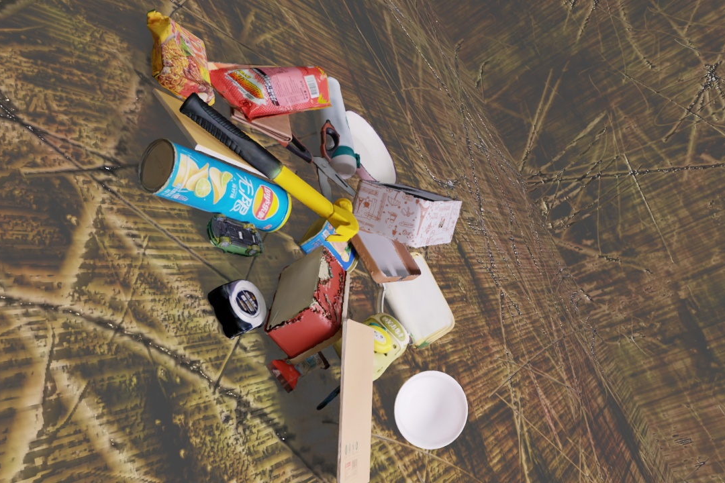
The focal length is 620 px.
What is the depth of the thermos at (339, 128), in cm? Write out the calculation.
Edge pixels: (327, 77), (354, 175)
Physical span across the line of sight ~ 19.9 cm
Span in pixels = sqrt((354 - 327)**2 + (175 - 77)**2) = 102 px
Depth = focal length * physical span / span in pixels = 620 * 19.9 / 102 = 121.0 cm
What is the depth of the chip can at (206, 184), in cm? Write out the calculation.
Edge pixels: (142, 159), (289, 217)
Physical span across the line of sight ~ 20.7 cm
Span in pixels = sqrt((289 - 142)**2 + (217 - 159)**2) = 158 px
Depth = focal length * physical span / span in pixels = 620 * 20.7 / 158 = 81.2 cm
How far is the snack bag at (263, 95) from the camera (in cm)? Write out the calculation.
Edge pixels: (212, 87), (329, 87)
Physical span across the line of sight ~ 19.3 cm
Span in pixels = 329 - 212 = 117 px
Depth = focal length * physical span / span in pixels = 620 * 19.3 / 117 = 102.3 cm
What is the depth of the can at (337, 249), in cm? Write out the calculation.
Edge pixels: (307, 229), (352, 271)
Physical span across the line of sight ~ 9.9 cm
Span in pixels = sqrt((352 - 307)**2 + (271 - 229)**2) = 62 px
Depth = focal length * physical span / span in pixels = 620 * 9.9 / 62 = 99.0 cm
